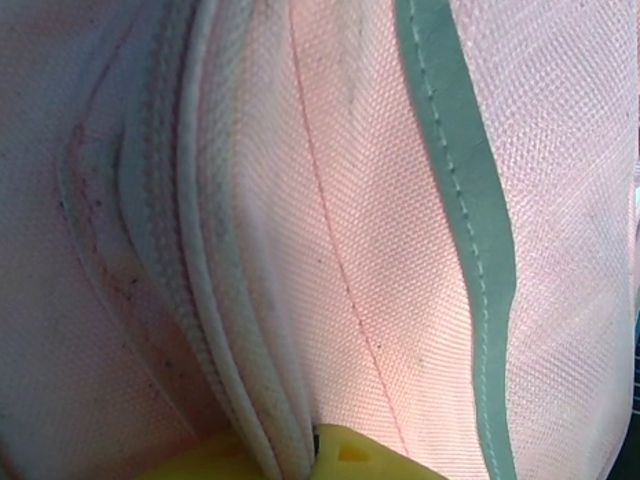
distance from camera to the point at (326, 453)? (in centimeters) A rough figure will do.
Approximately 8 centimeters.
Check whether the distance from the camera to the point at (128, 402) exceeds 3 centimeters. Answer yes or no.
Yes.
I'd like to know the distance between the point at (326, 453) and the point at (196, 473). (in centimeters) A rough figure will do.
Approximately 2 centimeters.
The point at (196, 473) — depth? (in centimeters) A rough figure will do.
Approximately 7 centimeters.
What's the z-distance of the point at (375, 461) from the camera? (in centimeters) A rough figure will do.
Approximately 8 centimeters.
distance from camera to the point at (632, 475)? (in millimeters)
Approximately 717 millimeters.
